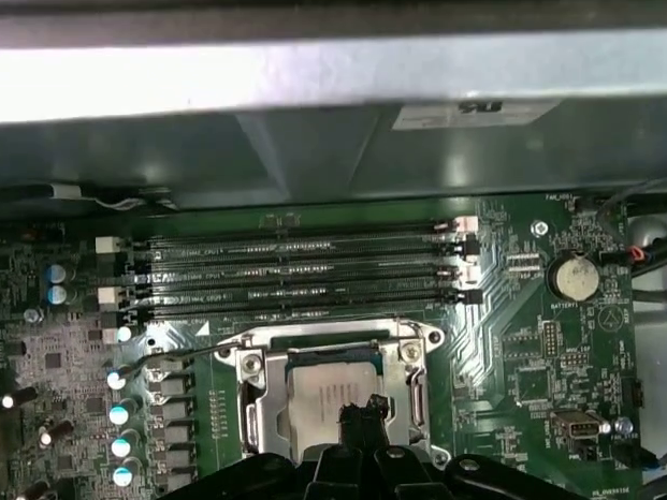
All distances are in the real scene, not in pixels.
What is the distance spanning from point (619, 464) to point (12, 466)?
10.96 inches

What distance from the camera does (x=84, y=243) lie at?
0.19 metres

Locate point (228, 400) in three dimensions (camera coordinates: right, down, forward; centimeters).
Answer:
(-4.7, 6.8, 19.0)

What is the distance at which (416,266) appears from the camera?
0.19 metres

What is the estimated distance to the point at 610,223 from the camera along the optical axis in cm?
19.9

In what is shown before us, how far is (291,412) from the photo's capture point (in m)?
0.18

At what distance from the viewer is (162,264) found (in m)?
0.19

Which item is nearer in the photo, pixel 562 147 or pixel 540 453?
pixel 562 147

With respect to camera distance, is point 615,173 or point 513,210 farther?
point 513,210

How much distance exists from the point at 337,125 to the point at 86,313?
15.9 centimetres

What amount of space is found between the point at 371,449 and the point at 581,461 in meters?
0.14

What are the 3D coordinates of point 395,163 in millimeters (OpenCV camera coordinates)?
(18, -25, 126)

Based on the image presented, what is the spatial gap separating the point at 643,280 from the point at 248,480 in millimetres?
219

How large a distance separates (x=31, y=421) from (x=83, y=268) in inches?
2.81

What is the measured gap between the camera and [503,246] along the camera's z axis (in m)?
0.20

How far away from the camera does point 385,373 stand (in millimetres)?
186

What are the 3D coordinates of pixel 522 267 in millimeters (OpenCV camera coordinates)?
(88, 8, 197)

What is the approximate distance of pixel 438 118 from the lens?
3.36 inches

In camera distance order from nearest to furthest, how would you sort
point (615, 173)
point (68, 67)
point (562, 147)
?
point (68, 67), point (562, 147), point (615, 173)

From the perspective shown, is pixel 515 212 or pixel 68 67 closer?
pixel 68 67

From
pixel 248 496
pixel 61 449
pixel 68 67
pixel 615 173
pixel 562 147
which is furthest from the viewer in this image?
pixel 61 449

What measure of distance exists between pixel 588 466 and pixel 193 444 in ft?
0.60

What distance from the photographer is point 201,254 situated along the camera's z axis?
18.9 centimetres
